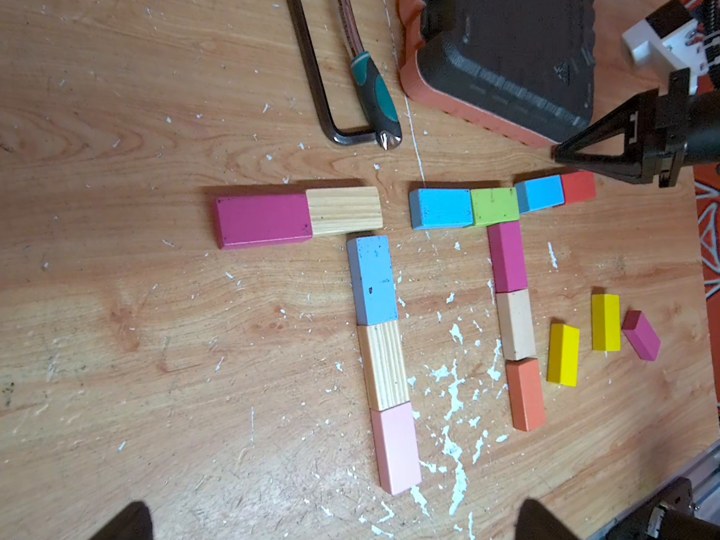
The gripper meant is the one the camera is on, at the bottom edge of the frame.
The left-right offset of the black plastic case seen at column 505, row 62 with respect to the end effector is 5.2 inches to the right.
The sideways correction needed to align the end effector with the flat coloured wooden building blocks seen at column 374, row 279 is 1.2 inches to the right.
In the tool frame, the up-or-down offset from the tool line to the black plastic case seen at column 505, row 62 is 4.6 inches up.
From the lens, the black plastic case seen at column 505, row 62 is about 11.3 inches away.
